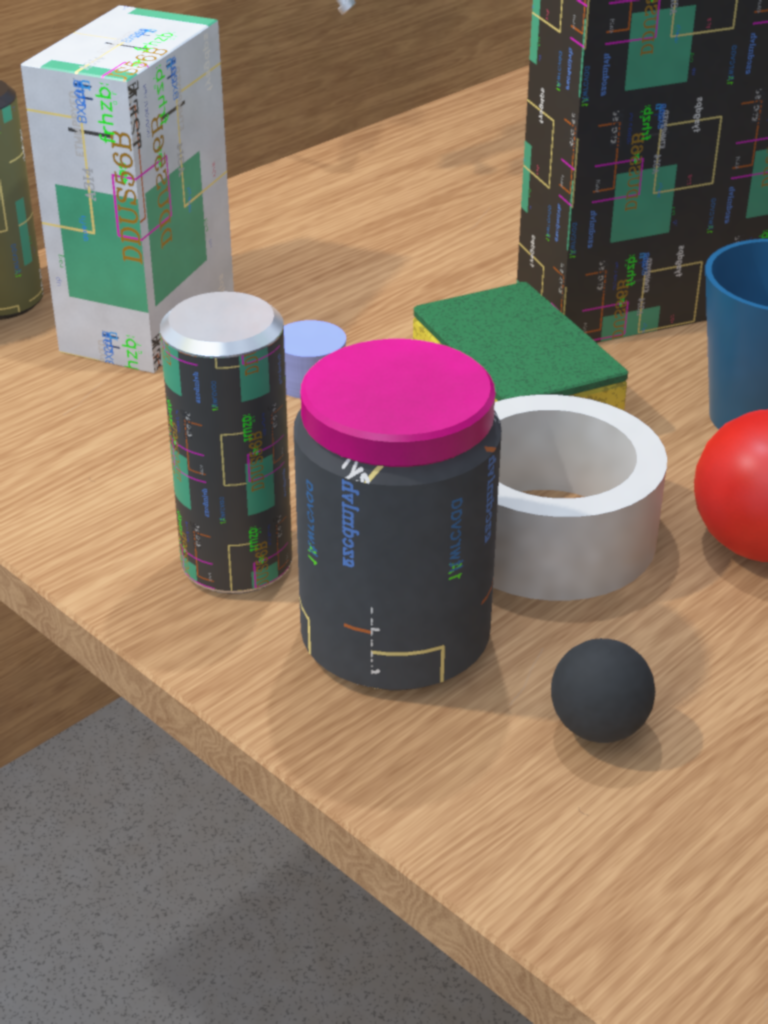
Operator: The can at pixel (228, 439): more than 200 cm from the lens or not? True or false?
Robot: False.
Operator: Please determine how far apart pixel (360, 527) and the ball at pixel (603, 690) are. (in cm)
Robot: 11.7 cm.
Operator: Estimate the distance from the camera to pixel (629, 332). (in cm)
Robot: 93.2 cm.
